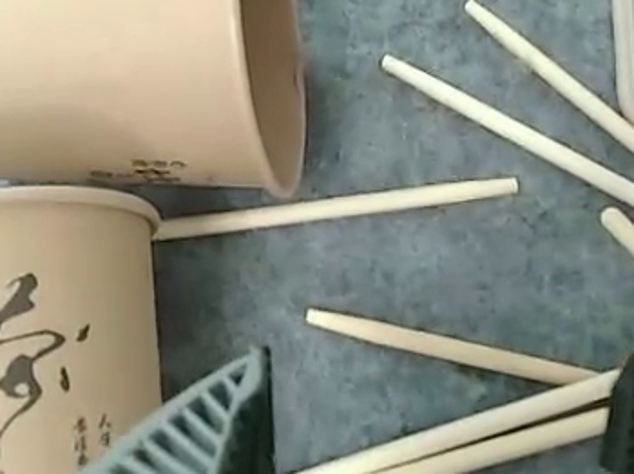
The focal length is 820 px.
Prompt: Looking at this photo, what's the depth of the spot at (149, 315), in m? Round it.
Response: About 0.17 m

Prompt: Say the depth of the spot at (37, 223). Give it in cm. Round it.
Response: About 15 cm

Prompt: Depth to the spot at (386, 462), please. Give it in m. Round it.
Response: About 0.19 m

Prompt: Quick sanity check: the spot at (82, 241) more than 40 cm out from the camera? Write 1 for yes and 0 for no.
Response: 0

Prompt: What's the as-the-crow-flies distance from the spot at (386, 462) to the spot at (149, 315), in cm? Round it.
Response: About 7 cm

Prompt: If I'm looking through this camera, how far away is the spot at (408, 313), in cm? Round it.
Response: About 20 cm

